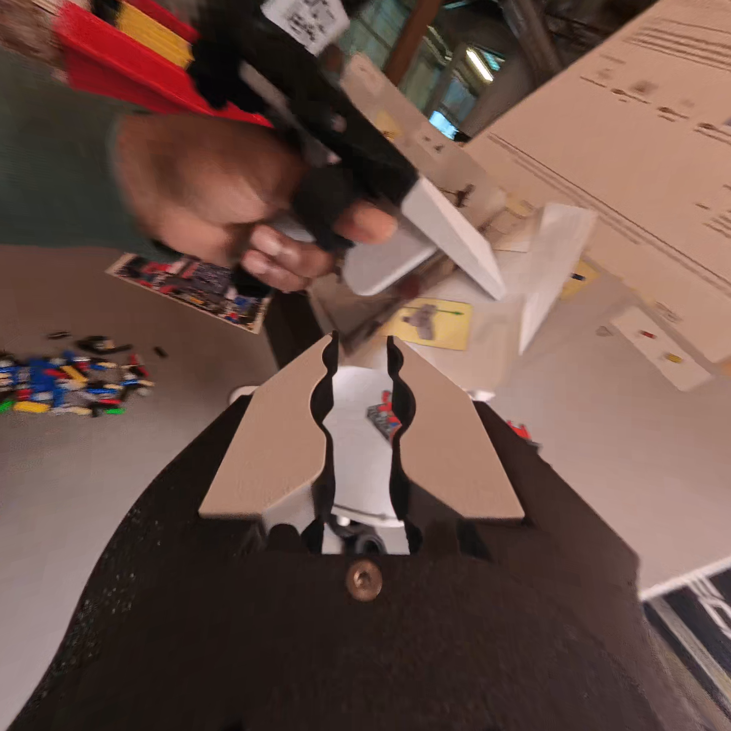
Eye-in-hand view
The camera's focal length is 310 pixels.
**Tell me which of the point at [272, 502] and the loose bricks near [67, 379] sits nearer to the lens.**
point at [272, 502]

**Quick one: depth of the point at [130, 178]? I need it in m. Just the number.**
0.152

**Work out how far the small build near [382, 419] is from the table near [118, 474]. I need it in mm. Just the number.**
259

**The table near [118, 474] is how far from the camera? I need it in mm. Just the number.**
276

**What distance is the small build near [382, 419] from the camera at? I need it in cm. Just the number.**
18.0

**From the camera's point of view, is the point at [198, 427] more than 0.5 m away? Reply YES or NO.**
NO.

